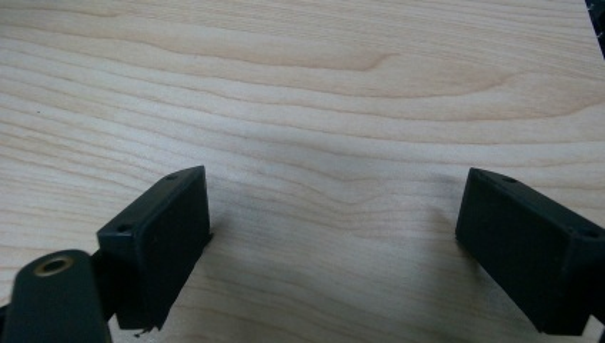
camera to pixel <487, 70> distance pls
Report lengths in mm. 134 mm
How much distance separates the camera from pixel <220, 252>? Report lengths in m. 0.10 m
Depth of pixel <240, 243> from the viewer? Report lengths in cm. 10 cm
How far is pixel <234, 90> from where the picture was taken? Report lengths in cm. 13 cm
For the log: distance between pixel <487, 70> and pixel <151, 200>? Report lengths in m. 0.14 m
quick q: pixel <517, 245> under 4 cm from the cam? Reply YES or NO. NO
